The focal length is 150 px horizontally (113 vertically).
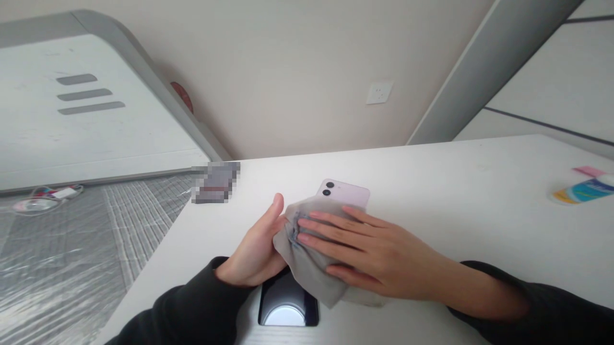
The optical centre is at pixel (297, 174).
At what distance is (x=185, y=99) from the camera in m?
0.583

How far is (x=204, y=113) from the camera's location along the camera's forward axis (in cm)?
63.4

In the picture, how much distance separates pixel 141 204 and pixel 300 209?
2.446 ft

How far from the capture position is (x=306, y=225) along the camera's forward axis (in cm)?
19.3

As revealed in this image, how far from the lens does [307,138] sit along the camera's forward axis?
791mm

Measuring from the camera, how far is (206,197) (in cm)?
36.3

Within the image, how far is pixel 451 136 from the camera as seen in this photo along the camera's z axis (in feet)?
2.121

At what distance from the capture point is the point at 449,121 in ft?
2.065

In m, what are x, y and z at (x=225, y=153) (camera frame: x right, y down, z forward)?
(-0.363, -0.144, 0.770)

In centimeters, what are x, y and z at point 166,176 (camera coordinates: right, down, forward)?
(-63.4, 0.9, 73.6)

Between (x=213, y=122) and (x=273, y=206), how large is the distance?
70.3 cm

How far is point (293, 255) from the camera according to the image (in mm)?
186

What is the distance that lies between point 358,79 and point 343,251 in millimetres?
786

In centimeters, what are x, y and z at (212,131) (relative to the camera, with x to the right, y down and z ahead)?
(-38.7, -26.4, 69.3)

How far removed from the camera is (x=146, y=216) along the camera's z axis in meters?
0.554
